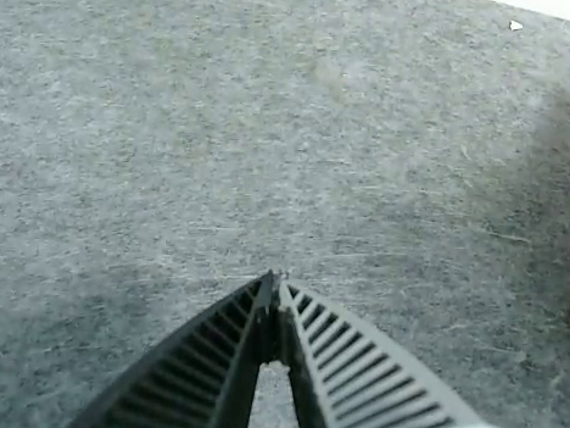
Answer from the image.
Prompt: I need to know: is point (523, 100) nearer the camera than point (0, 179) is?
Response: no

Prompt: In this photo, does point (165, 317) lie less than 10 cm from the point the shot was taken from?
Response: no

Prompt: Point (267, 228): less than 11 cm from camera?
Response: no

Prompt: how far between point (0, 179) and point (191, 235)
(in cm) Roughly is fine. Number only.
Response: 9

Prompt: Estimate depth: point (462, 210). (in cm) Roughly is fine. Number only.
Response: 26

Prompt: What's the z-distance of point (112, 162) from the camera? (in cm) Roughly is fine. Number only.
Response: 26

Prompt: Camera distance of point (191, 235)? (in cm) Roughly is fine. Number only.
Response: 24

